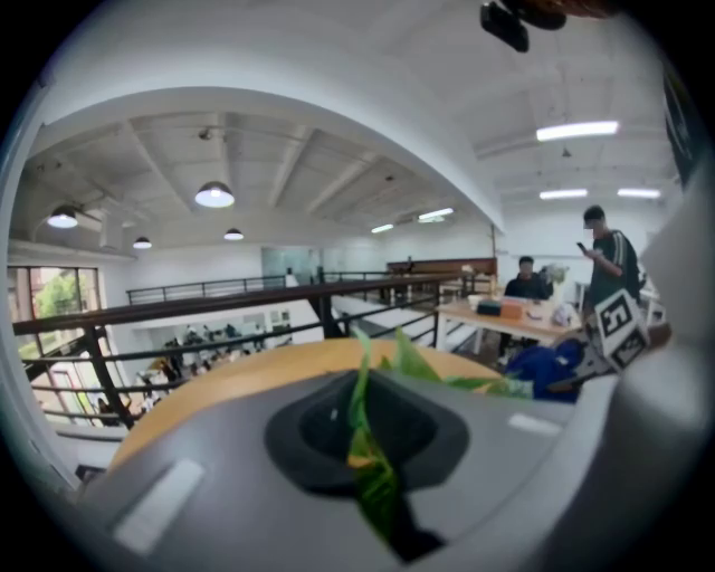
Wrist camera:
The surface at (467, 161) has a depth from the camera of 2.16 m.
The front-to-back separation from the surface at (223, 275) back to the surface at (373, 263) is 3.42 m.
Checking the surface at (409, 215) against the surface at (354, 183), the farther from the camera turns out to be the surface at (409, 215).
Of the surface at (275, 234) and the surface at (203, 272), the one farther from the camera is the surface at (275, 234).
